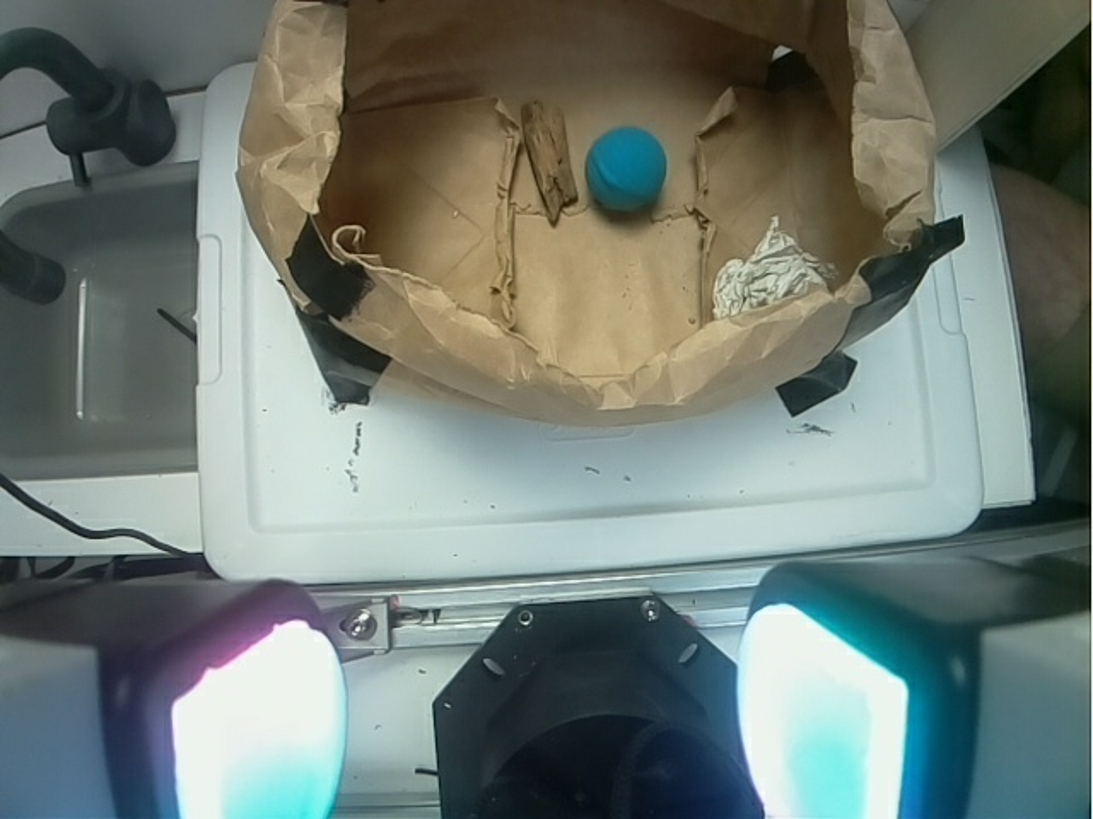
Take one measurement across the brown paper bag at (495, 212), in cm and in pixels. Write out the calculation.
Physical size: about 24.1 cm
Edges: (248, 212), (931, 212)
Size in pixels = 931 - 248 = 683 px
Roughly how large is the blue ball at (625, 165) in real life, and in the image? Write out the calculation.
Physical size: about 3.9 cm
Edges: (625, 128), (625, 210)
Size in pixels = 210 - 128 = 82 px
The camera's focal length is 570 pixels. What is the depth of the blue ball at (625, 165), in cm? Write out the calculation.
Depth = focal length * physical size / size in pixels = 570 * 3.9 / 82 = 27.1 cm
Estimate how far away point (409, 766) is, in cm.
28.4
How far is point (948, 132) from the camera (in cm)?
27.8
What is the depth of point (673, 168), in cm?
30.3
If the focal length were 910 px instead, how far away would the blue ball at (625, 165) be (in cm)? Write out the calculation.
Depth = focal length * physical size / size in pixels = 910 * 3.9 / 82 = 43.3 cm
